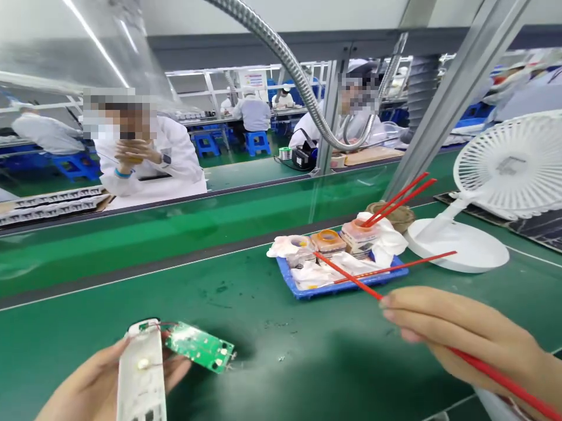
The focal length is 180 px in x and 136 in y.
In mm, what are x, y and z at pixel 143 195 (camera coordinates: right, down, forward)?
(-582, -87, 717)

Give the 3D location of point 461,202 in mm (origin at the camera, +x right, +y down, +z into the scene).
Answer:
(293, -18, 325)

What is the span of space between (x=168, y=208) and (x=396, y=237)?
35.08 inches

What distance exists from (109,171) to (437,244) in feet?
3.418

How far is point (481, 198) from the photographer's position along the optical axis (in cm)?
31.2

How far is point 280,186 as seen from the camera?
95.7cm

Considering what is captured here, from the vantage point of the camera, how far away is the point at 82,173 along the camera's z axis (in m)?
2.914

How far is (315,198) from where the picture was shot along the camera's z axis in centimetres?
92.6

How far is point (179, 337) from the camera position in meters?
0.203

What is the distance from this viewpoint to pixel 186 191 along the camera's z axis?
27.61 inches

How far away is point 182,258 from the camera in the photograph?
0.428m

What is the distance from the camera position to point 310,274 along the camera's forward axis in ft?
1.127

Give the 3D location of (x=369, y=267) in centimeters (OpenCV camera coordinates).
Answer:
(15.8, 13.7, 34.9)

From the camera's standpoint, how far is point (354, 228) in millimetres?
343

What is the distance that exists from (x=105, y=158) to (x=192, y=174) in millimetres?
326
